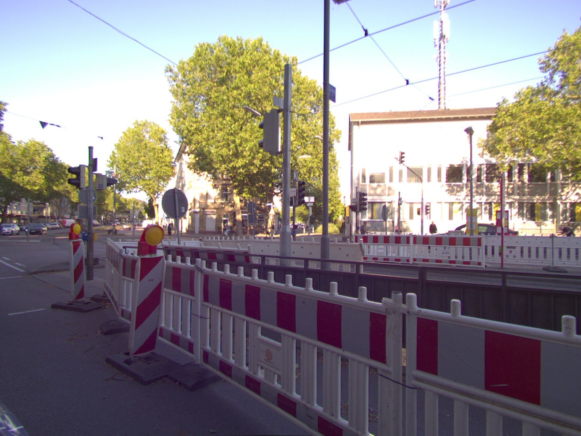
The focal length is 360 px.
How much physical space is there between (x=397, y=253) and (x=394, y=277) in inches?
131

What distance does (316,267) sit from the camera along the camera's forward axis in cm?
625

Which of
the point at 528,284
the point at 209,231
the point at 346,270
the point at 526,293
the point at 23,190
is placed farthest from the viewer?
the point at 23,190

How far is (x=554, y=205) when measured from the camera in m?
34.2

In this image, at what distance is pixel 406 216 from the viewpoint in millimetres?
38323

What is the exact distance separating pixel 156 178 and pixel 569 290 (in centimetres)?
5880

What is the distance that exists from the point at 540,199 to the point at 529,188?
4.36 feet

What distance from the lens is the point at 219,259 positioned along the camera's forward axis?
5.53m

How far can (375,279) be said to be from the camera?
32.4 ft

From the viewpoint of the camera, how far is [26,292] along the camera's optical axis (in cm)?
752

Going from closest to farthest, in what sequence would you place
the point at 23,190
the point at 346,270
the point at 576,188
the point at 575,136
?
the point at 346,270
the point at 575,136
the point at 576,188
the point at 23,190

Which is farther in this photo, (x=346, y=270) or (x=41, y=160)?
(x=41, y=160)

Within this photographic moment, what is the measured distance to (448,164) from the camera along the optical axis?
37.3 meters

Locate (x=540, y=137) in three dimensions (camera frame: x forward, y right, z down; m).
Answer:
(25.95, 17.26, -5.42)

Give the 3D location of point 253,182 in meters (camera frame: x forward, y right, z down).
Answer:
(44.73, -4.66, -4.28)

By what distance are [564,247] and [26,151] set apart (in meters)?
77.2

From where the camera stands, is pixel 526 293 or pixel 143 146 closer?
pixel 526 293

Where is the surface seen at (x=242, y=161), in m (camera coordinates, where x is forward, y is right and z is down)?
(33.19, -4.48, -5.05)

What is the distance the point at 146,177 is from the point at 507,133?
165 ft

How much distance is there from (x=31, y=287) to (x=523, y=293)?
11101 mm

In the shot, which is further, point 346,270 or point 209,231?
point 209,231

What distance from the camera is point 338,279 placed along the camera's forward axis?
1010cm

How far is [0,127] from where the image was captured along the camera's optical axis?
3626 centimetres
